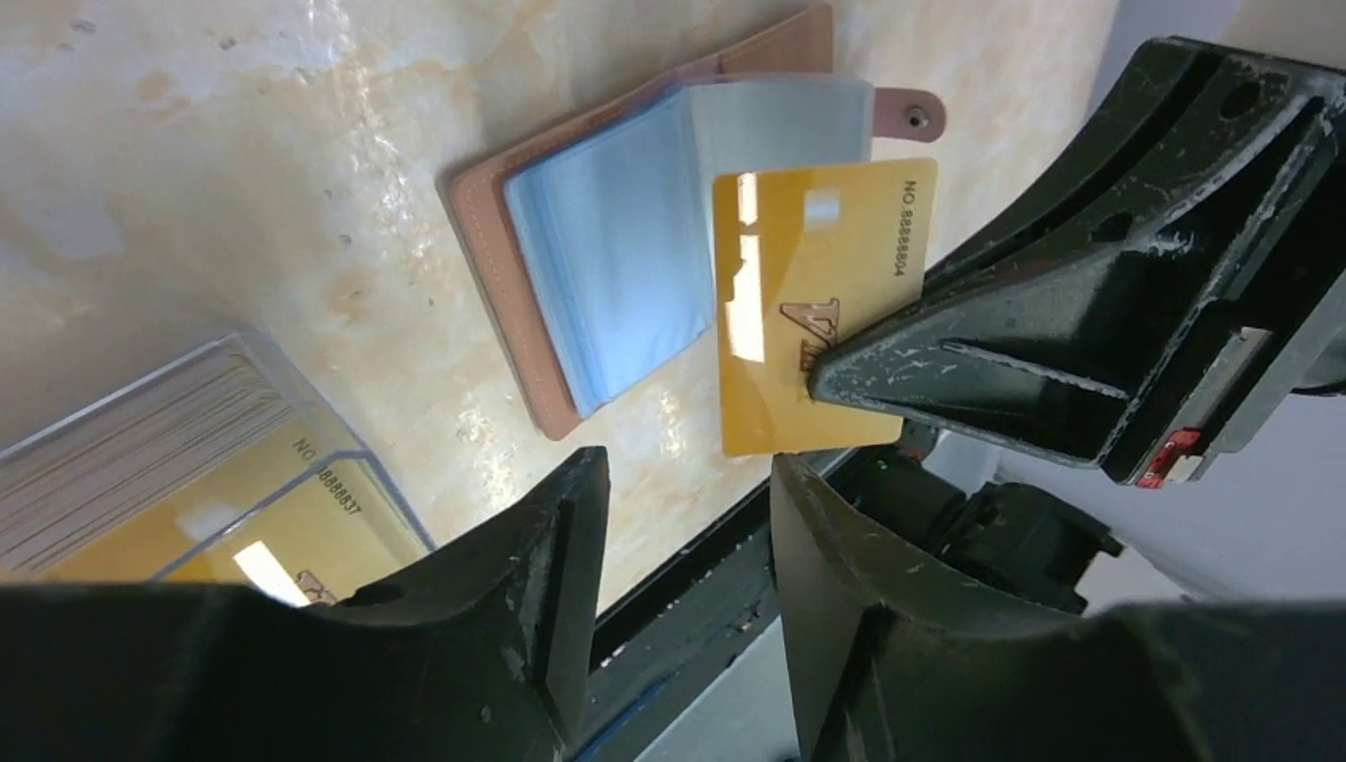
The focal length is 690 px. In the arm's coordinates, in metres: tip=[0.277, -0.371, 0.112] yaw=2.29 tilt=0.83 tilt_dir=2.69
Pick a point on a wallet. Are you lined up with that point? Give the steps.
Wallet: at (788, 48)
Where the gripper would land, going straight down: (460, 322)
Error right in the picture ≈ 0.142 m
Error up in the picture ≈ 0.063 m
Picture right, in the arm's axes = (cos(yaw), sin(yaw)) = (cos(2.29), sin(2.29)) = (-0.659, 0.752)
Picture up, in the arm's axes = (-sin(yaw), cos(yaw)) = (-0.752, -0.659)
Move = error right × picture right + error up × picture up = 0.142 × (-0.659, 0.752) + 0.063 × (-0.752, -0.659) = (-0.141, 0.065) m
New position = tip + move = (0.277, -0.371) + (-0.141, 0.065) = (0.136, -0.306) m
Distance to move = √((-0.141)² + 0.065²) = 0.155 m
Lined up (within 0.02 m)? 0.155 ≥ 0.02, so no
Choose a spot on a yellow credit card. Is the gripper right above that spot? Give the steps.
Yellow credit card: at (824, 226)
Where the gripper would land, going straight down: (460, 322)
Error right in the picture ≈ 0.056 m
Error up in the picture ≈ 0.038 m
Picture right, in the arm's axes = (cos(yaw), sin(yaw)) = (cos(2.29), sin(2.29)) = (-0.659, 0.752)
Picture up, in the arm's axes = (-sin(yaw), cos(yaw)) = (-0.752, -0.659)
Move = error right × picture right + error up × picture up = 0.056 × (-0.659, 0.752) + 0.038 × (-0.752, -0.659) = (-0.065, 0.017) m
New position = tip + move = (0.277, -0.371) + (-0.065, 0.017) = (0.212, -0.354) m
Distance to move = √((-0.065)² + 0.017²) = 0.067 m
Lined up (within 0.02 m)? 0.067 ≥ 0.02, so no
